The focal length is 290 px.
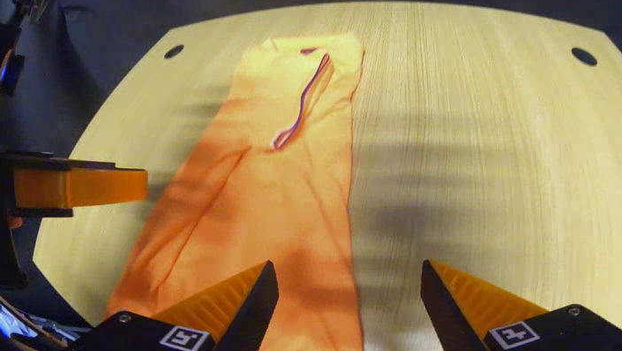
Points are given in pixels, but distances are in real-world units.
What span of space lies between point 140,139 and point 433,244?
0.462 m

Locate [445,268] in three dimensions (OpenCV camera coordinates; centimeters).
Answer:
(6.8, 5.7, 12.9)

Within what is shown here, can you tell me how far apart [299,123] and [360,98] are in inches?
3.60

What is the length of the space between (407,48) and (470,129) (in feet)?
0.638

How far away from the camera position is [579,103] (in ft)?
0.805

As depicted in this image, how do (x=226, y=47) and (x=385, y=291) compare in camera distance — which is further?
(x=226, y=47)

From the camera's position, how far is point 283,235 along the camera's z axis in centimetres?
26.4

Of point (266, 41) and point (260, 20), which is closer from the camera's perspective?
point (266, 41)

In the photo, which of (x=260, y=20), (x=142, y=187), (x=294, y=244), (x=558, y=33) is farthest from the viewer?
(x=260, y=20)

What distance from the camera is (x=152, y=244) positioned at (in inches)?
10.82

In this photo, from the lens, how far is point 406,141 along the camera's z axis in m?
0.293

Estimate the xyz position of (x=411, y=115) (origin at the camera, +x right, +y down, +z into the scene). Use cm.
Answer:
(11.8, -7.9, 31.0)

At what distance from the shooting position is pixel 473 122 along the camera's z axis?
0.283 meters

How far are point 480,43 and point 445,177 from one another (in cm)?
29.1

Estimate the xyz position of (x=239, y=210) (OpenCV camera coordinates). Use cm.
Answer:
(-7.4, 4.2, 28.5)

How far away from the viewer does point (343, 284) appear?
23.0 centimetres

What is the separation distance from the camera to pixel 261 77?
394 millimetres

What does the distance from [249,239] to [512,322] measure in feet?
0.775

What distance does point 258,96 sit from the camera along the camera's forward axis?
1.220 ft

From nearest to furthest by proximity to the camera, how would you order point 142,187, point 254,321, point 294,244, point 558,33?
1. point 254,321
2. point 142,187
3. point 294,244
4. point 558,33

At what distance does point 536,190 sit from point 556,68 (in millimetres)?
263

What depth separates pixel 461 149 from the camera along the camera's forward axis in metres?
0.269

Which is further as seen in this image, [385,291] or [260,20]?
[260,20]
